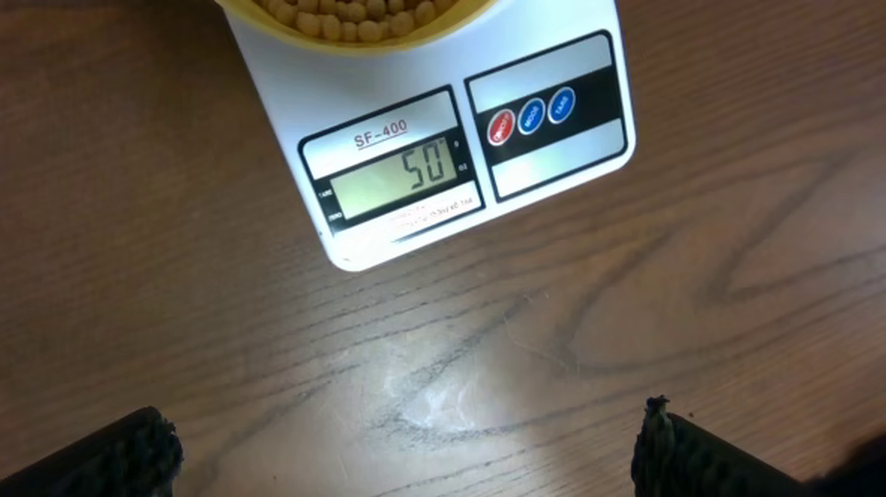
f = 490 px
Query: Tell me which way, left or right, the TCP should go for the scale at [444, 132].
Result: right
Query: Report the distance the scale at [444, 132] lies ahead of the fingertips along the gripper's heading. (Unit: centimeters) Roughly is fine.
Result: 14 cm
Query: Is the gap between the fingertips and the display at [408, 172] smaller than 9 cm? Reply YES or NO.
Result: NO
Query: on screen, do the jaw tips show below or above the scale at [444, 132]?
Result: below
